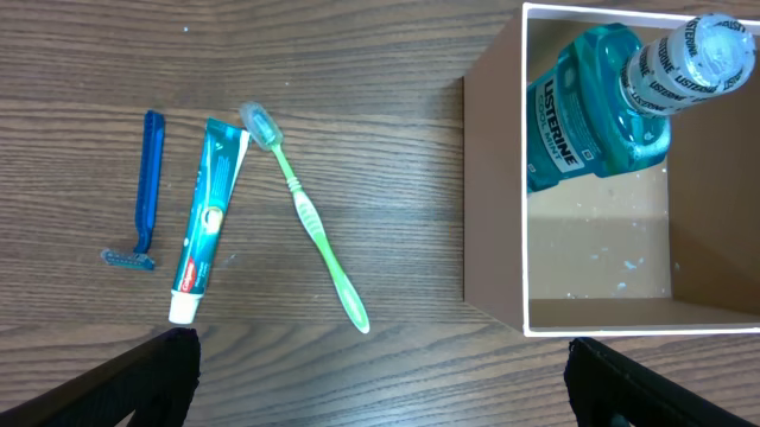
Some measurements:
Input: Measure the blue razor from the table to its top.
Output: 2.6 cm.
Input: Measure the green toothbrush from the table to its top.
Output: 2.5 cm.
